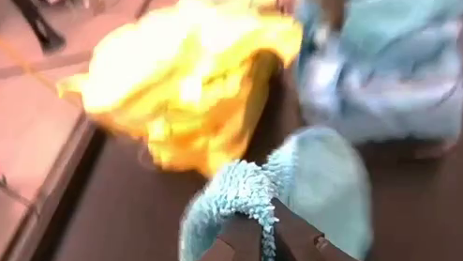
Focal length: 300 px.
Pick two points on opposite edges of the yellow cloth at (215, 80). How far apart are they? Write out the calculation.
Real size ≈ 16.8 cm
Edge pixels: (136, 23), (261, 113)
Apparent size = √((261 - 136)² + (113 - 23)²) = 154 px
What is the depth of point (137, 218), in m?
0.335
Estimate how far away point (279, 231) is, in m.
0.078
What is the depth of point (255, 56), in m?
0.330
